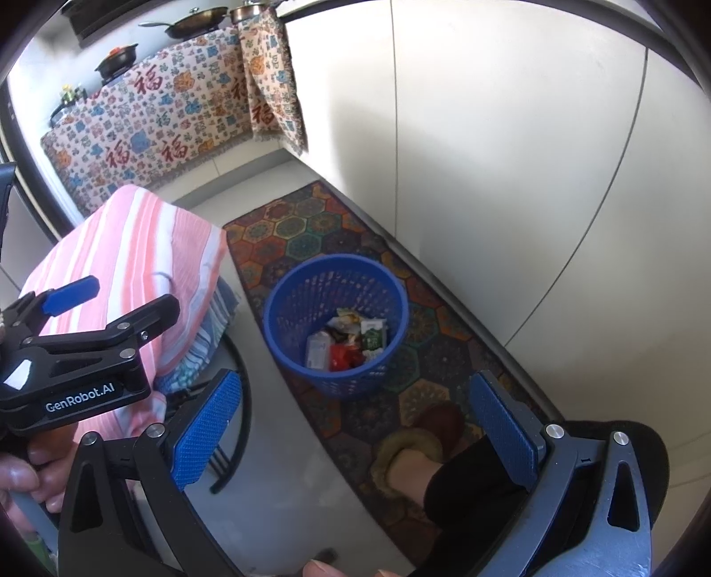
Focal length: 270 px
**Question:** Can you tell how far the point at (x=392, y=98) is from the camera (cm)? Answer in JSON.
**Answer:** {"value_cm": 42.3}

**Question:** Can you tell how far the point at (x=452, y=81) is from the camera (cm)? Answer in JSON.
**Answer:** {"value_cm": 29.2}

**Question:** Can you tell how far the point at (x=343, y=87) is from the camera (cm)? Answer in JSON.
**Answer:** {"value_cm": 52.3}

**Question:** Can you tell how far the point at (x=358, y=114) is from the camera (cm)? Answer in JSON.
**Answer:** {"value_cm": 55.0}

